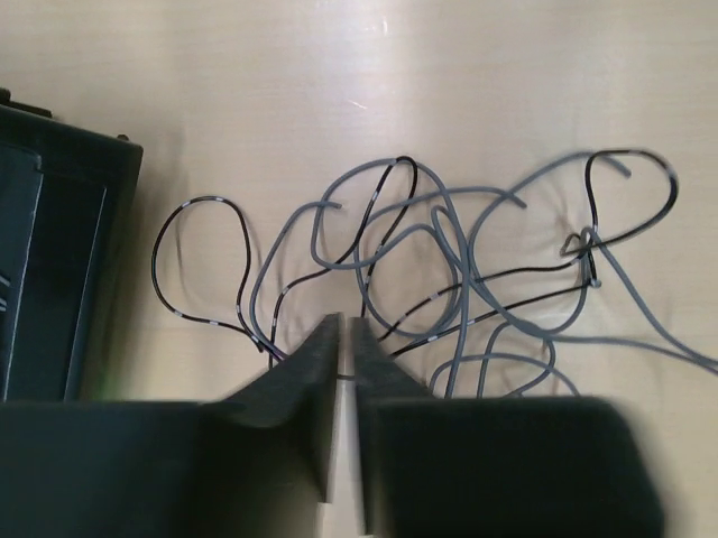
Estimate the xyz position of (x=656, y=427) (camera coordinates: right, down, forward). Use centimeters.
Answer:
(11.0, 5.7, 16.2)

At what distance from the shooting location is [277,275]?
17.1 centimetres

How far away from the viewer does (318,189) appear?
163 millimetres

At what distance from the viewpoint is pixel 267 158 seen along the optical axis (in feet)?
0.535

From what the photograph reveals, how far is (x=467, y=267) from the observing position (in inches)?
6.32

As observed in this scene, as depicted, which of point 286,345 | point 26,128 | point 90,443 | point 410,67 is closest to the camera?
point 90,443

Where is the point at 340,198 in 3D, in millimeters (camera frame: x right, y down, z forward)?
(-8, -28, 162)

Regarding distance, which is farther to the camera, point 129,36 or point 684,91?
point 129,36

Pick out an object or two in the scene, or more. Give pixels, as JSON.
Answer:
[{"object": "cables", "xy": [449, 269]}]

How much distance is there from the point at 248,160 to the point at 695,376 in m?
0.181

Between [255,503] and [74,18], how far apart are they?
0.192m

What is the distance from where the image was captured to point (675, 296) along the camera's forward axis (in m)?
0.153

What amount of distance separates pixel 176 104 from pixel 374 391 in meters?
0.139

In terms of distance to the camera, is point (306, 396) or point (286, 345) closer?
point (306, 396)

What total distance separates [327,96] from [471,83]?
5.0 centimetres

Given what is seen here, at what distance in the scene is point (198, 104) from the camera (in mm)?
163

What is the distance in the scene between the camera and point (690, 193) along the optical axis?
0.479 feet

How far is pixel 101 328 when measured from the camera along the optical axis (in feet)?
0.533
